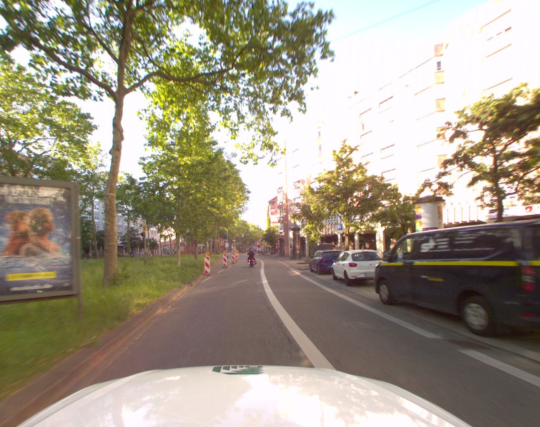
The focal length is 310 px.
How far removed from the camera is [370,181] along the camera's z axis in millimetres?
24249

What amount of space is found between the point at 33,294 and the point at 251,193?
48393 millimetres

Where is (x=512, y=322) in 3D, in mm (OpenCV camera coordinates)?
(3669, 1666, 5077)

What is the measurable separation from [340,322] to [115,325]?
4457 mm

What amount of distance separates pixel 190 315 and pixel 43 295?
124 inches

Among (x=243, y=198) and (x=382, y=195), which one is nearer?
(x=382, y=195)

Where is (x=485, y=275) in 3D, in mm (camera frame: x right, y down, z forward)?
(3529, 1038, 5550)

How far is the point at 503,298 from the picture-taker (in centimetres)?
522

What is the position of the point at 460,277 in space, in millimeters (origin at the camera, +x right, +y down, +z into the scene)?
(3428, 1187, 6044)

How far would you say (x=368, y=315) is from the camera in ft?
23.4

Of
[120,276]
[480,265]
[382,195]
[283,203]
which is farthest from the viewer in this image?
[283,203]

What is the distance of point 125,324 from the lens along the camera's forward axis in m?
5.29

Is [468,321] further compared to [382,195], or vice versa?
[382,195]

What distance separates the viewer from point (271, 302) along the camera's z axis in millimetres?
8661

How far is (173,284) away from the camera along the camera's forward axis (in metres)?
10.9

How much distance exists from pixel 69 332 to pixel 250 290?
24.6ft

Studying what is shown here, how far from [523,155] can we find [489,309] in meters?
12.9

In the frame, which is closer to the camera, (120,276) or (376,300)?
(120,276)

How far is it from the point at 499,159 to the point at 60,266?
1950 centimetres

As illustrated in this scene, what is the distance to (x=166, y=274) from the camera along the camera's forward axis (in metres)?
11.9

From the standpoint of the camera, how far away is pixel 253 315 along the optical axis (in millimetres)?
6989

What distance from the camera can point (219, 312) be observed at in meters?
7.24

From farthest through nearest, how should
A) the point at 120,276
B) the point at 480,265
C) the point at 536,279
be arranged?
1. the point at 120,276
2. the point at 480,265
3. the point at 536,279
